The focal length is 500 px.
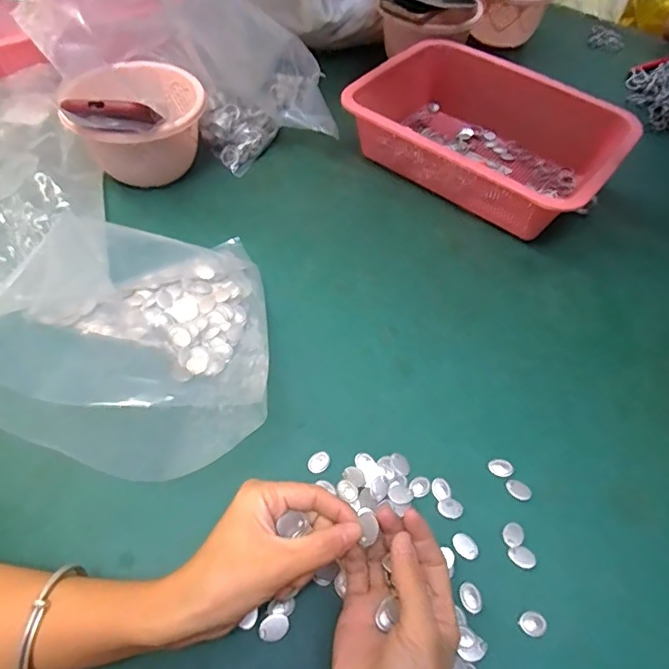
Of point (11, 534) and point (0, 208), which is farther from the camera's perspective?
point (0, 208)

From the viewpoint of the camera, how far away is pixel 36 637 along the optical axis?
0.275 metres

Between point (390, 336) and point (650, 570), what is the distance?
27.2 centimetres

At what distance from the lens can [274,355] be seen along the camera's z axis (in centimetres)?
46.2

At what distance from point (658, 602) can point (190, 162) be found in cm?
61.1

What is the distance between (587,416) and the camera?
17.33 inches

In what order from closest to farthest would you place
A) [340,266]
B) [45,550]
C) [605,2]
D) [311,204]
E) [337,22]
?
[45,550] → [340,266] → [311,204] → [337,22] → [605,2]

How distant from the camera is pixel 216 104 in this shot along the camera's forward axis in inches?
25.15

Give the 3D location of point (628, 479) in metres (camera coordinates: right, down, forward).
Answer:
(0.237, 0.117, 0.406)

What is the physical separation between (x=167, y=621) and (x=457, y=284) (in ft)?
1.317

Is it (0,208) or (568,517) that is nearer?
(568,517)

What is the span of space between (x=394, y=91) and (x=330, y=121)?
0.328 ft

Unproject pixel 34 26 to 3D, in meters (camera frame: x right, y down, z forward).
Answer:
(-0.361, -0.369, 0.605)

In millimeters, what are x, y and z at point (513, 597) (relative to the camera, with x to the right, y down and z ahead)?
(127, 186, 357)

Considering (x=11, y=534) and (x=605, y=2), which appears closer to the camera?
(x=11, y=534)

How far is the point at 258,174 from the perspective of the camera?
62.8cm

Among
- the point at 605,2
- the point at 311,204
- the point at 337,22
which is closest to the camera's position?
the point at 311,204

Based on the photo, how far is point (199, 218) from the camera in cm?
56.9

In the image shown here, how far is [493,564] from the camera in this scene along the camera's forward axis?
368mm

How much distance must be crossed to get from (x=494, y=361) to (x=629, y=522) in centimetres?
16.4

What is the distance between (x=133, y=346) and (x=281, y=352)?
134 millimetres

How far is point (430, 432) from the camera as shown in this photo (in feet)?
1.404

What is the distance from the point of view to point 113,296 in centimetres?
48.5
